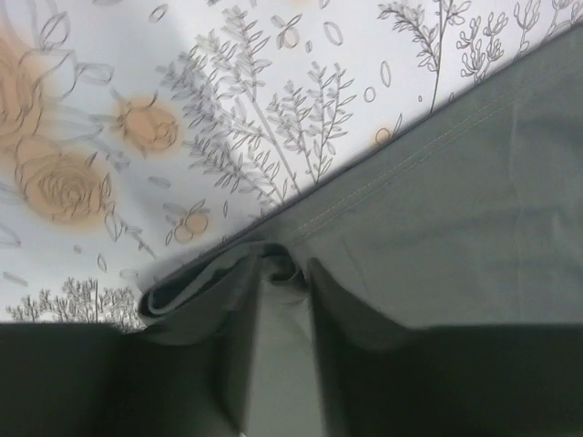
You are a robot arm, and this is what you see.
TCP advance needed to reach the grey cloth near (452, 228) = 5.6 cm
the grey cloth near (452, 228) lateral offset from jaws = 10.5 cm to the right
